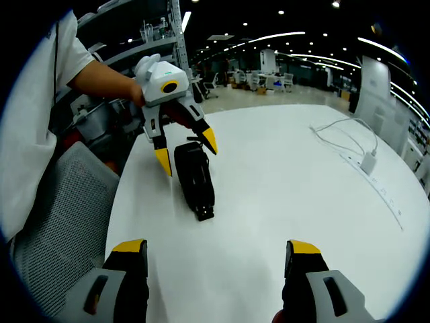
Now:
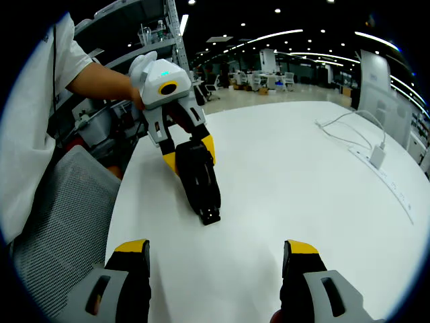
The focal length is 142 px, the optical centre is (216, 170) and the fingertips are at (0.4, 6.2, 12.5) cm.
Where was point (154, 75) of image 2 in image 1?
[157, 74]
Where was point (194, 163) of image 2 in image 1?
[191, 164]
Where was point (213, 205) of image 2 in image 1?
[208, 202]
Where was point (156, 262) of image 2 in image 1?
[153, 260]
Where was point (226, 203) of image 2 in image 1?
[219, 201]
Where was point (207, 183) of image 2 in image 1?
[203, 182]
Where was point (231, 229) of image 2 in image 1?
[224, 226]
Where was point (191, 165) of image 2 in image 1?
[189, 166]
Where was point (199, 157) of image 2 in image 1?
[195, 158]
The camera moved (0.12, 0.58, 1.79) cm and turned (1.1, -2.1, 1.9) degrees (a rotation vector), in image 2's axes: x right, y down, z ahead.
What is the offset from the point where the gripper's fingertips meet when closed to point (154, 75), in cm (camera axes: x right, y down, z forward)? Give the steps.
Match in image 1: (157, 74)
Lens distortion: too large to triangulate
Depth by eye ≈ 14.6 cm
Right of the camera ≈ -8.4 cm
Down from the camera ≈ -12.8 cm
Offset = (right, down, depth) − fingertips = (-8.4, -12.8, 14.6) − (0.4, 6.2, 12.5) = (-8.8, -19.0, 2.1) cm
Between the fingers? no
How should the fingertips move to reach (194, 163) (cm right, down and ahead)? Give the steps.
Match in image 1: (191, 164)
Lens distortion: small
With the camera's turn undone = (191, 164) rotated by (-1.1, 2.1, -1.9) degrees = (196, 167)
Parallax in y = 167 − 163 = 4 px, too small to triangulate
Depth by eye ≈ 17.2 cm
Right of the camera = (x − centre x) × depth ÷ focal length = (194 − 216) × 17.2 ÷ 142 = -2.7 cm
Down from the camera = (y − centre y) × depth ÷ focal length = (163 − 170) × 17.2 ÷ 142 = -0.8 cm
Offset = (right, down, depth) − fingertips = (-2.7, -0.8, 17.2) − (0.4, 6.2, 12.5) = (-3.1, -7.0, 4.7) cm
Between the fingers? no
